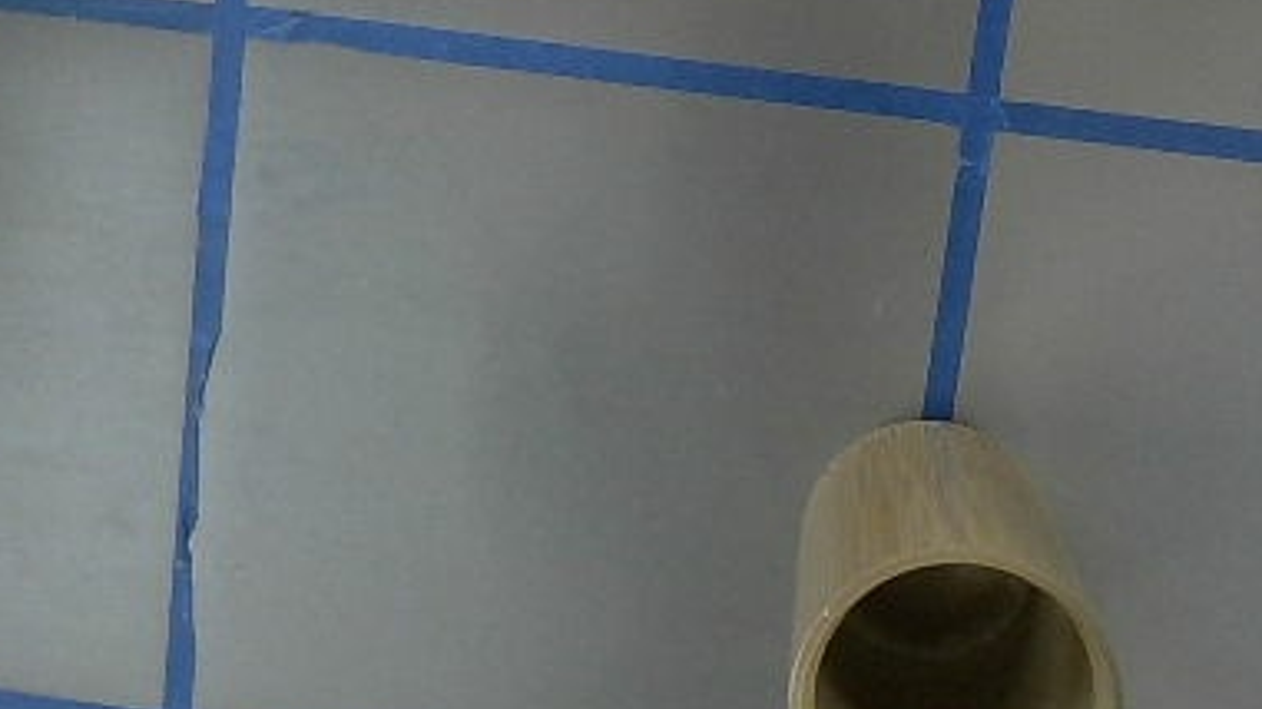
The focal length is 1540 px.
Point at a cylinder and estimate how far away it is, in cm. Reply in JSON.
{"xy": [945, 607], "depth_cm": 49.1}
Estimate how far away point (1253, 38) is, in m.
0.472
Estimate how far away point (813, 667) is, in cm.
38.0
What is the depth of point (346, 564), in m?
0.512
